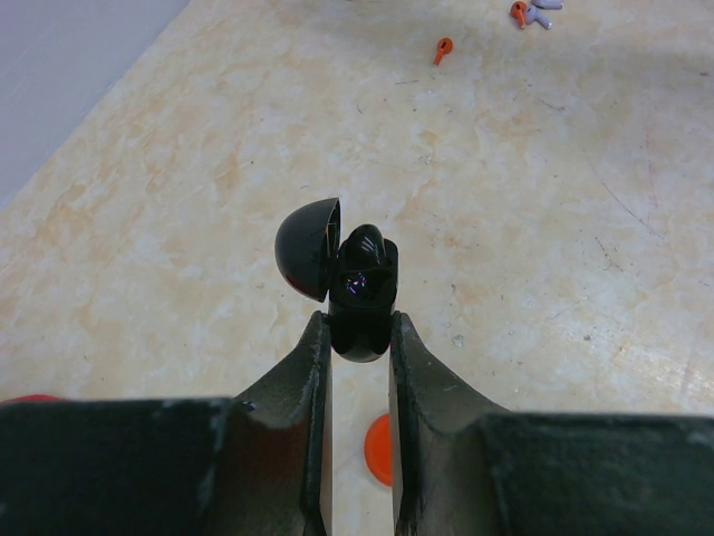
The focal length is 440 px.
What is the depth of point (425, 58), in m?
0.452
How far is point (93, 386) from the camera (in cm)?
38.3
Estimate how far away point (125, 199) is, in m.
0.470
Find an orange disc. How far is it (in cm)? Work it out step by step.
Position in the image: (377, 441)
Edge pixels: (377, 420), (379, 479)
Size in pixels = sqrt((379 - 377)**2 + (479 - 420)**2) = 59 px
Physical size ~ 3.7 cm
Depth = focal length * physical size / size in pixels = 440 * 3.7 / 59 = 27.6 cm
